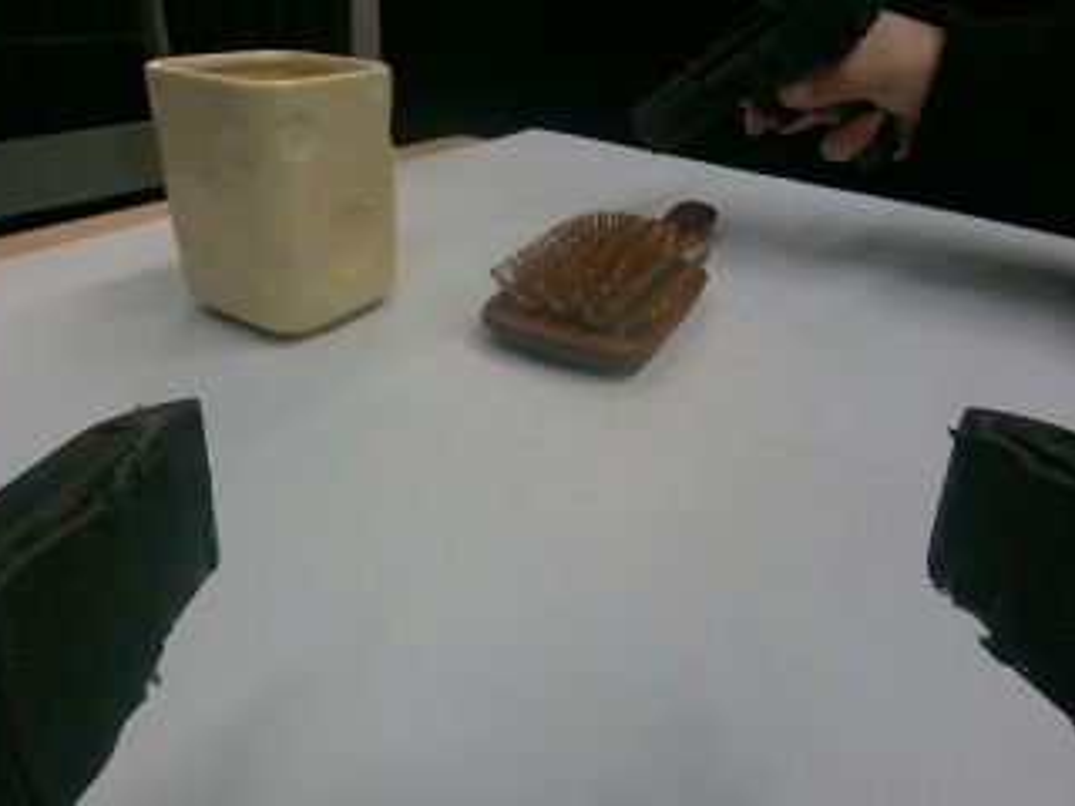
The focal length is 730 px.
Q1. How wide is the cup from the gripper's point of view?
A1. It measures about 9.8 centimetres.

Q2. distance camera the wooden hairbrush
A2. I'd say 32.8 centimetres.

Q3. how far between the cup located at (270, 115) and the wooden hairbrush located at (599, 283)
A3. Straight line: 15.2 centimetres.

